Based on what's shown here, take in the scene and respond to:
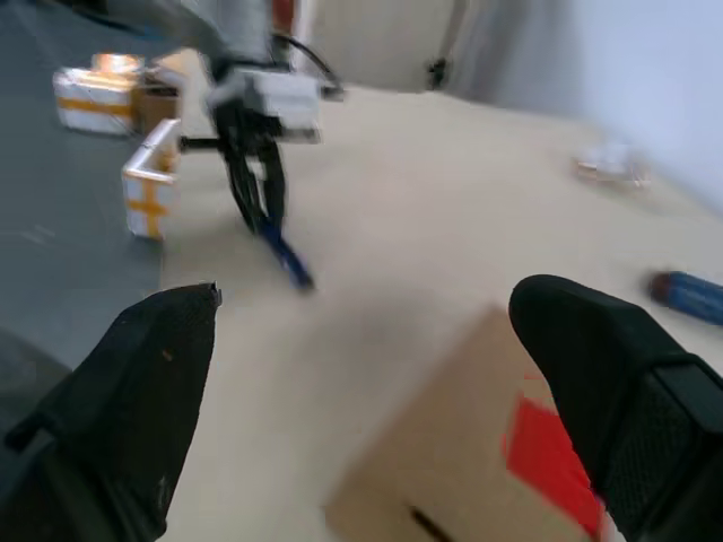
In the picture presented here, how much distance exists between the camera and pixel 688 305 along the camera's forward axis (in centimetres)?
42.2

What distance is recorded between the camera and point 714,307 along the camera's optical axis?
41.9 centimetres

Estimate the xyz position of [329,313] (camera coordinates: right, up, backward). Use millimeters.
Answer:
(-17, -32, -320)

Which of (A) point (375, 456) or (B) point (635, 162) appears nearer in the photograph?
(A) point (375, 456)

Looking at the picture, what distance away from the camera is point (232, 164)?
0.346m

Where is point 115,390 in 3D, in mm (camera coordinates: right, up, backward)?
(-31, -16, -58)

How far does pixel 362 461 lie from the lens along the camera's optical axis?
234 millimetres

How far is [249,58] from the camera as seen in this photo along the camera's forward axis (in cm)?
31.8

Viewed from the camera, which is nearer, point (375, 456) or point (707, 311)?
point (375, 456)

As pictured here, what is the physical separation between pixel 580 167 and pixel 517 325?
650 millimetres

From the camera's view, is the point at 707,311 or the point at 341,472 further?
the point at 707,311

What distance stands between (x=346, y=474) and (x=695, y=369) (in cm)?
19.6

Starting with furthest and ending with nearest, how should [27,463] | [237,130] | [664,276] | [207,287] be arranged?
[664,276]
[237,130]
[207,287]
[27,463]

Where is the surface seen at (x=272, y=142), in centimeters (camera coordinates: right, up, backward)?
(-6.2, 9.7, -34.2)

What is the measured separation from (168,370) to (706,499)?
7.7cm

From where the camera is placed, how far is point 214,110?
0.327m

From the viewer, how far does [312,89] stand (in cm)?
30.5

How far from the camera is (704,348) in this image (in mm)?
386

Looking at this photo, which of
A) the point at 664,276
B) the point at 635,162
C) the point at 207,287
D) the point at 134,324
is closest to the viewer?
the point at 134,324

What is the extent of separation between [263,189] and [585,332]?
1.061 ft

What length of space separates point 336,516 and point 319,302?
0.150m

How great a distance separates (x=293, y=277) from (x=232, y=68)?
15.7 centimetres

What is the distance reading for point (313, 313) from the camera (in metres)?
0.316
